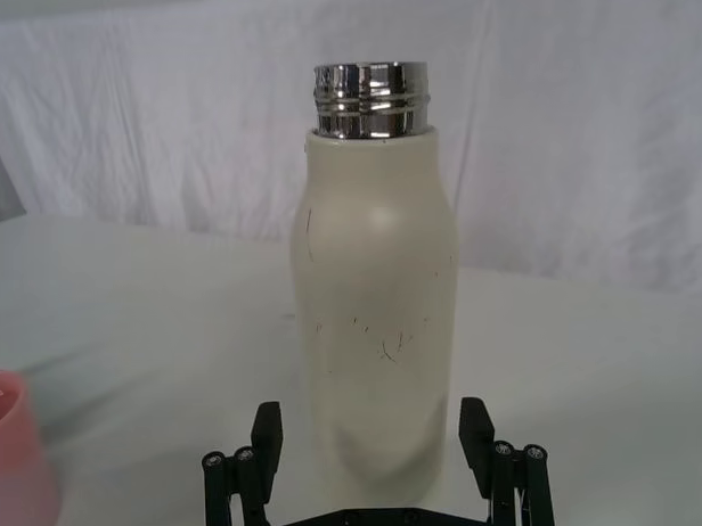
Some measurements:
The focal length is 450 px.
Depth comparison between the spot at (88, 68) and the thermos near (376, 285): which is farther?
The spot at (88, 68)

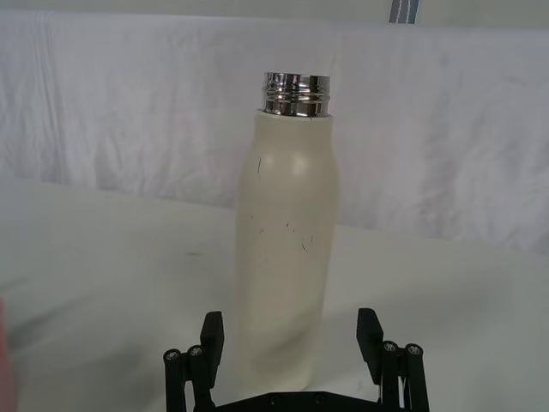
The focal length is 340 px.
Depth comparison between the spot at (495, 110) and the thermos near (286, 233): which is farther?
The spot at (495, 110)

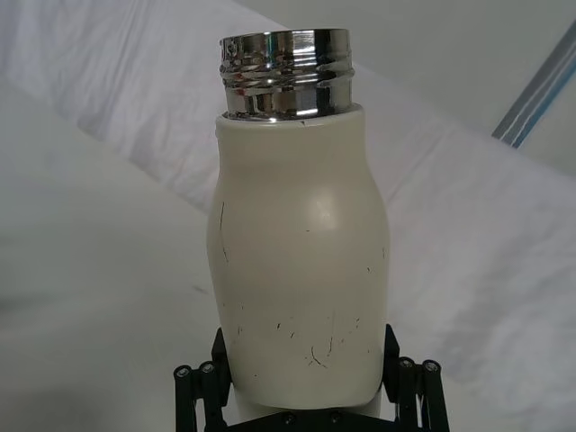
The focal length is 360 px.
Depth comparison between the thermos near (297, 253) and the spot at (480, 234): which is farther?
The spot at (480, 234)

